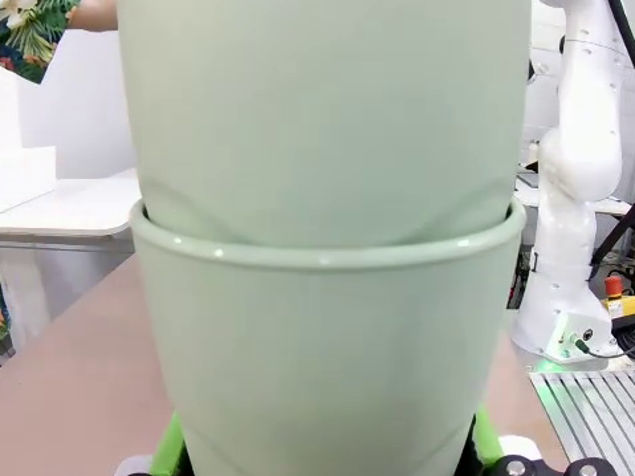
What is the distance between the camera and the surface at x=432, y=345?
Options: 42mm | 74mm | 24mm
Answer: 74mm
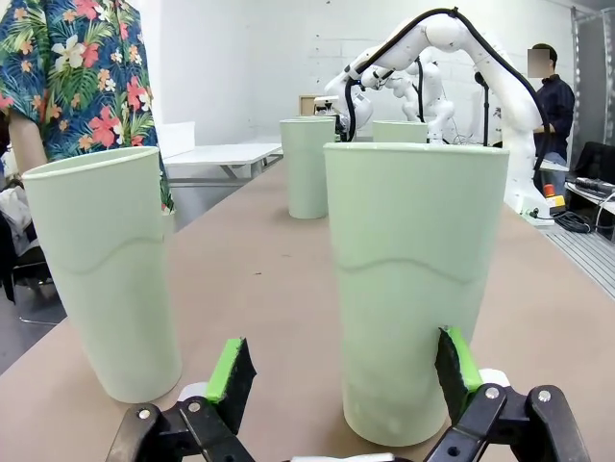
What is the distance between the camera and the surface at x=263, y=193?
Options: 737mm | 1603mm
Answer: 737mm
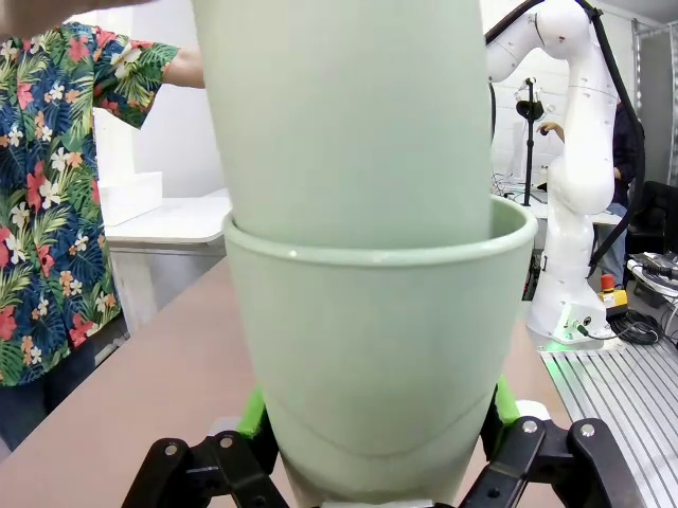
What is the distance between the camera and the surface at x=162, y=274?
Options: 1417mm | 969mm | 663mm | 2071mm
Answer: 2071mm
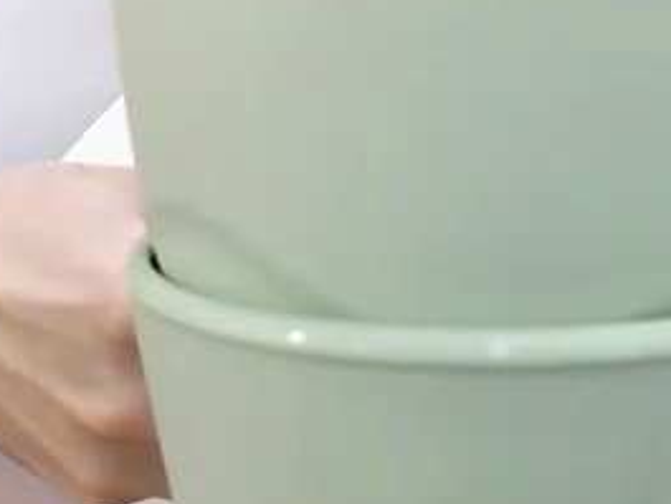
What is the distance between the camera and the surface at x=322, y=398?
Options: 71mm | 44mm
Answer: 71mm
